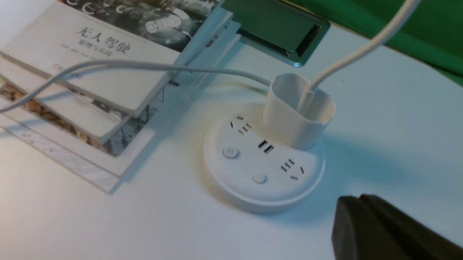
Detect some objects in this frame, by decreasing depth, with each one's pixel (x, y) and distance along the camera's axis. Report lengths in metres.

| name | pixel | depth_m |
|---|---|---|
| dark green tray | [290, 34] | 0.492 |
| white book | [69, 33] | 0.403 |
| white book | [99, 121] | 0.356 |
| white book | [105, 171] | 0.355 |
| white round power strip | [248, 166] | 0.339 |

